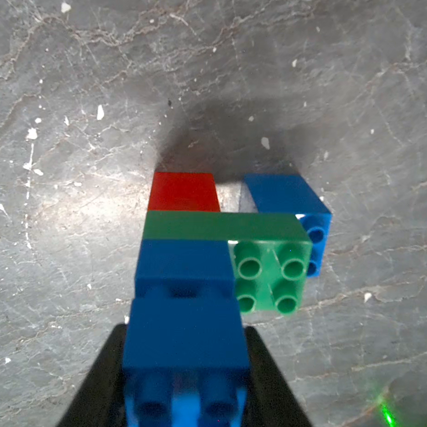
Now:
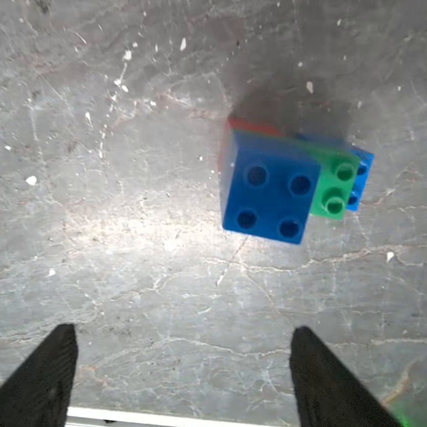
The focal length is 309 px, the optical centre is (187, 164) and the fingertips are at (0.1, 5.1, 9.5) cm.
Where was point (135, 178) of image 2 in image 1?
[76, 263]
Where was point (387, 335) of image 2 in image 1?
[367, 362]
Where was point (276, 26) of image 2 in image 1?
[215, 77]
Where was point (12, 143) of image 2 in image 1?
out of view
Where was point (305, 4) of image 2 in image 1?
[249, 46]
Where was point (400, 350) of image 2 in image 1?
[380, 371]
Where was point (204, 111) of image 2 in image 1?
[142, 185]
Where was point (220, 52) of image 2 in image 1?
[149, 116]
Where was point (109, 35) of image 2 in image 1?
[1, 112]
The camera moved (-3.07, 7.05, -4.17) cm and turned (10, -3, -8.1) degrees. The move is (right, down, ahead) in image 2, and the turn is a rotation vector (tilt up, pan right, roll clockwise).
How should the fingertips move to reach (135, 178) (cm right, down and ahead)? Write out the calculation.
Same point in image 1: (76, 263)
Lens distortion: small
Without the rotation = (76, 263) rotated by (-10, 3, 8.1) degrees = (70, 307)
Shift in y = 307 − 178 = 129 px
Pixels from centre = 307 − 164 = 143 px
Depth = (focal length × move down − pixels from centre × move ahead) ÷ shift = (309 × 7.05 − 143 × (-4.17)) ÷ 129 = (2178.45 − (-596.31)) ÷ 129 = 2774.76 ÷ 129 = 21.5 cm
Right of the camera = (x − centre x) × depth ÷ focal length = (135 − 187) × 21.5 ÷ 309 = -3.6 cm
Down from the camera = (y − centre y) × depth ÷ focal length = (178 − 164) × 21.5 ÷ 309 = 1.0 cm
Offset = (right, down, depth) − fingertips = (-3.6, 1.0, 21.5) − (0.1, 5.1, 9.5) = (-3.7, -4.1, 12.0) cm
Is that point where the fingertips would close? no
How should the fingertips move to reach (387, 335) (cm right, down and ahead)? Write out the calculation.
Same point in image 1: (367, 362)
Lens distortion: small
Without the rotation = (367, 362) rotated by (-10, 3, 8.1) degrees = (380, 489)
Shift in y = 489 − 335 = 154 px
Pixels from centre = 489 − 164 = 325 px
Depth = (focal length × move down − pixels from centre × move ahead) ÷ shift = (309 × 7.05 − 325 × (-4.17)) ÷ 154 = (2178.45 − (-1355.25)) ÷ 154 = 3533.7 ÷ 154 = 22.9 cm
Right of the camera ≈ 14.8 cm
Down from the camera ≈ 11.9 cm
Offset = (right, down, depth) − fingertips = (14.8, 11.9, 22.9) − (0.1, 5.1, 9.5) = (14.7, 6.8, 13.4) cm
Is that point where the fingertips would close? no
